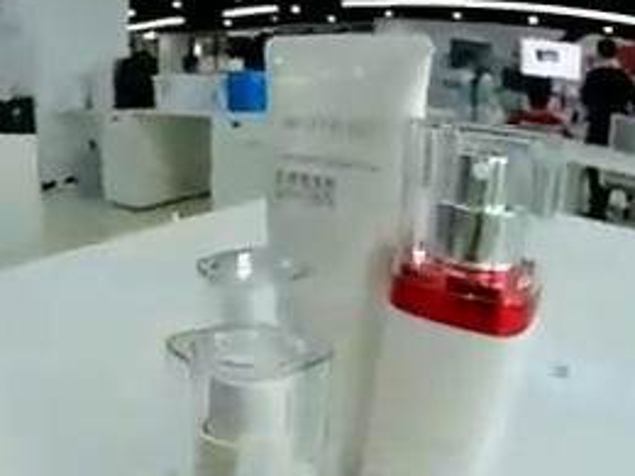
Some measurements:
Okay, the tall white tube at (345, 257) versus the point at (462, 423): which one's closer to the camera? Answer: point at (462, 423)
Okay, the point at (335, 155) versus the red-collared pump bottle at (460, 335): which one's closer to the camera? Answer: red-collared pump bottle at (460, 335)
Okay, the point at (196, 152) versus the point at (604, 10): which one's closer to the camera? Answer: point at (196, 152)
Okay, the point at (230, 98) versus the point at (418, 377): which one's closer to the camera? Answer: point at (418, 377)
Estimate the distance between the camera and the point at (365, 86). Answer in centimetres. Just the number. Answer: 13.9
